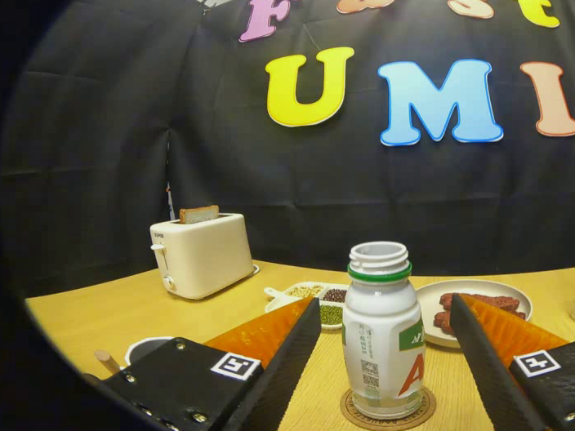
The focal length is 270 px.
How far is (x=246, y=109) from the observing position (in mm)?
744

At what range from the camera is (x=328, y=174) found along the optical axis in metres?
0.643

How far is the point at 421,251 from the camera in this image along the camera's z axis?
56.1cm

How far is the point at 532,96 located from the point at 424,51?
306 millimetres

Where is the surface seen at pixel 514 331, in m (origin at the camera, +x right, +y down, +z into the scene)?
(0.089, 0.063, 0.074)

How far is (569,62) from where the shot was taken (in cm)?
27.2

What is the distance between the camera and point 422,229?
553 mm

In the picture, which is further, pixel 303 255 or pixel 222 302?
pixel 303 255

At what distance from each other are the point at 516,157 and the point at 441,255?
0.324m

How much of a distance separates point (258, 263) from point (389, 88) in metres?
0.591

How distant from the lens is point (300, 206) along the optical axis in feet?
2.269

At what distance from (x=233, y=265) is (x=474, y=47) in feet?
2.644

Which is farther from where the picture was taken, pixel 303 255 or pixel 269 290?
pixel 303 255

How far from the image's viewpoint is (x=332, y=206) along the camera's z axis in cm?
65.0

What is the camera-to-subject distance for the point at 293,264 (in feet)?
2.406

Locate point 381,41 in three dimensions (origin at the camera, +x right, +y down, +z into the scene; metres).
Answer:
(0.196, -0.521, 0.526)
